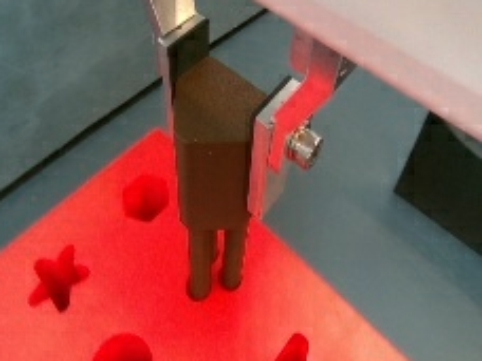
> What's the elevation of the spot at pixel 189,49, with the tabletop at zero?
0.154 m.
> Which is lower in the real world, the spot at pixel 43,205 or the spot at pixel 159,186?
The spot at pixel 43,205.
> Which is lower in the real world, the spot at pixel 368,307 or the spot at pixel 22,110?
The spot at pixel 368,307.
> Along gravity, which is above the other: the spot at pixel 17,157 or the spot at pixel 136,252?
The spot at pixel 136,252.
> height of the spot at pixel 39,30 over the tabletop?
0.069 m.
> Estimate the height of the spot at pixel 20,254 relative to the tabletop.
0.050 m.
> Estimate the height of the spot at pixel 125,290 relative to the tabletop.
0.050 m.
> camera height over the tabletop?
0.223 m.
